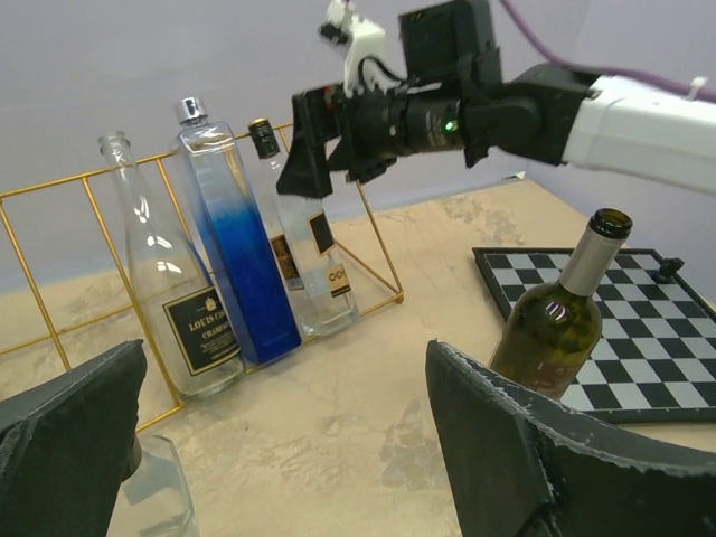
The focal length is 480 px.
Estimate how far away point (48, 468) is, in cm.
9.1
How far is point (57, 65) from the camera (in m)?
0.56
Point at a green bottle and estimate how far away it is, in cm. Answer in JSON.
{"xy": [555, 323], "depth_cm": 40.4}
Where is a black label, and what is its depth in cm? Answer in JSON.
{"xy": [196, 313], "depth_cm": 49.8}
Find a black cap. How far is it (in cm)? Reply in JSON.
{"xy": [262, 131], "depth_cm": 59.5}
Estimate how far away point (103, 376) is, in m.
0.12
